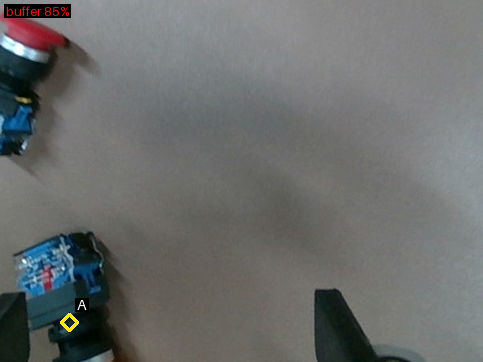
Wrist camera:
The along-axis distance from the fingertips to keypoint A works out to 0.07 m.
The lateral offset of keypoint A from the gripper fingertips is 0.06 m left.
